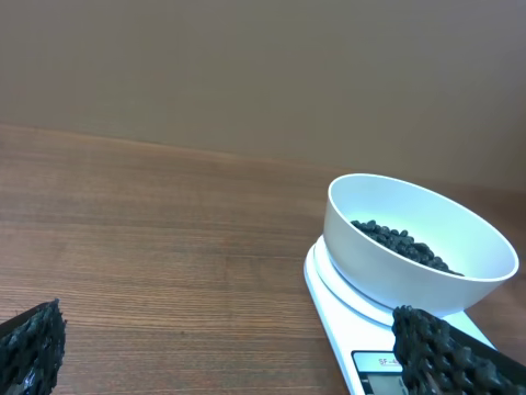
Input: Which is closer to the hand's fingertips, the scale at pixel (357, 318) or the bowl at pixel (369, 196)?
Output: scale
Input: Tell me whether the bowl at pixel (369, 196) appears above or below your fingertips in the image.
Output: above
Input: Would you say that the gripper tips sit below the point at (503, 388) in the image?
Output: no
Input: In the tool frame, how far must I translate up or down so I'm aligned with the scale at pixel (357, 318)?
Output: 15.6 cm down
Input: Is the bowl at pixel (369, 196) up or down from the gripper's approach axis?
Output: down
